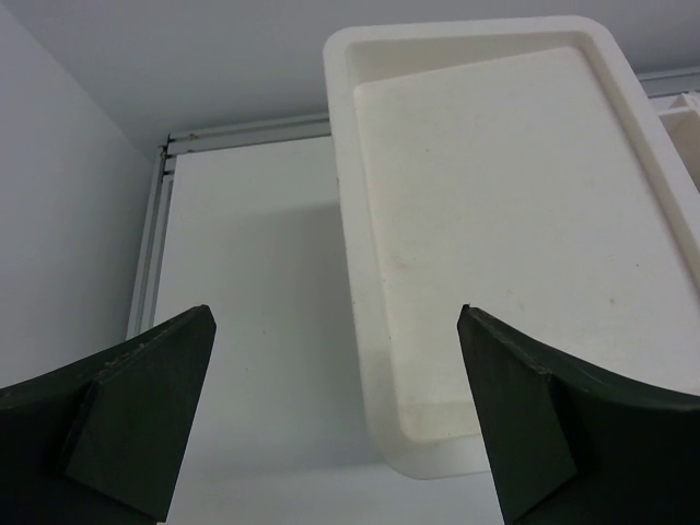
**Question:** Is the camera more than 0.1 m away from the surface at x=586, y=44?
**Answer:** yes

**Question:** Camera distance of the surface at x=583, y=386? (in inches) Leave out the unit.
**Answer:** 3.0

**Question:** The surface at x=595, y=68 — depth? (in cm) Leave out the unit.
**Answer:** 28.5

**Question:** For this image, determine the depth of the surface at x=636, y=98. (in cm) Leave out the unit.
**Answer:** 26.6

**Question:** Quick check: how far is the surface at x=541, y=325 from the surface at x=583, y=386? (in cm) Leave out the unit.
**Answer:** 16.4

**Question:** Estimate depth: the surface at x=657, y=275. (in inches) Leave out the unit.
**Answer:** 9.1

